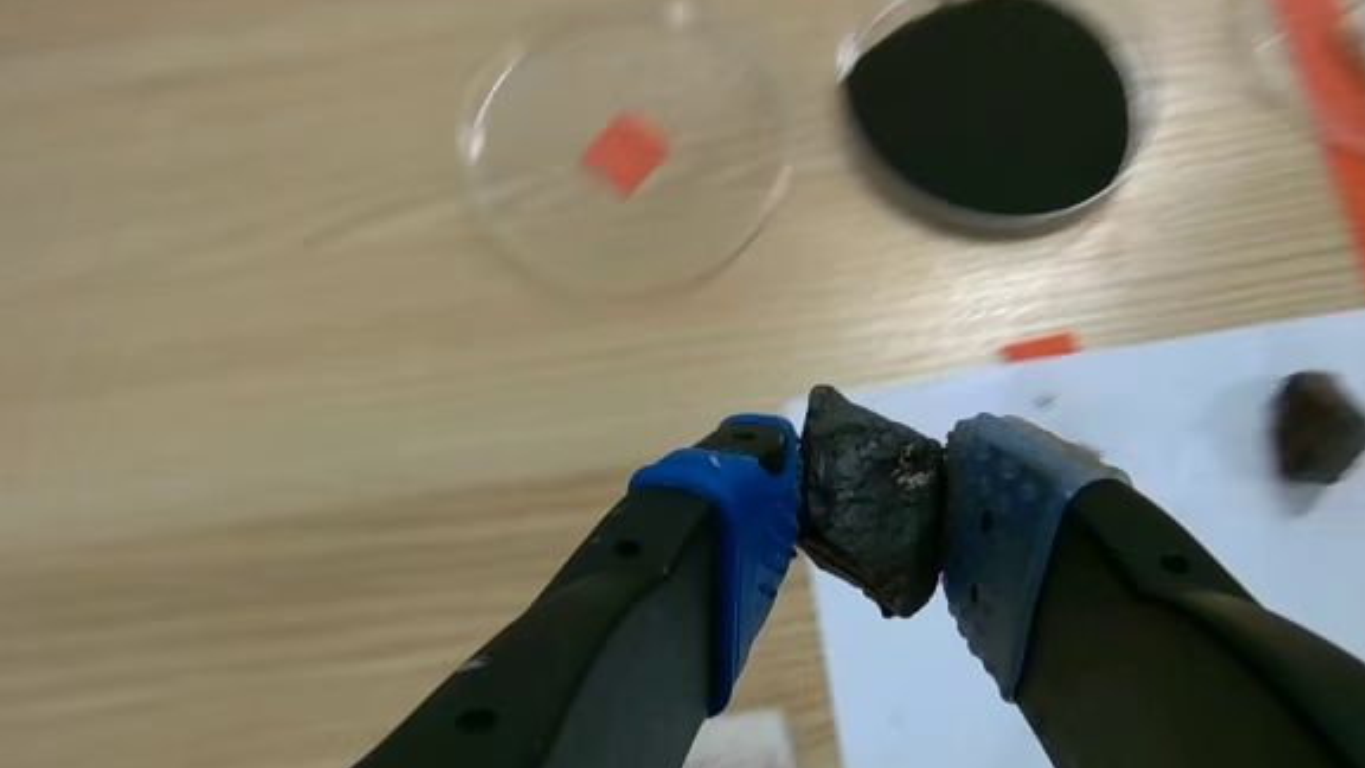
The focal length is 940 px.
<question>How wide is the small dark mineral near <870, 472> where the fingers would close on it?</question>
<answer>about 2.1 cm</answer>
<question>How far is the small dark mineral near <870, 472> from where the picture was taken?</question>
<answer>about 14.2 cm</answer>
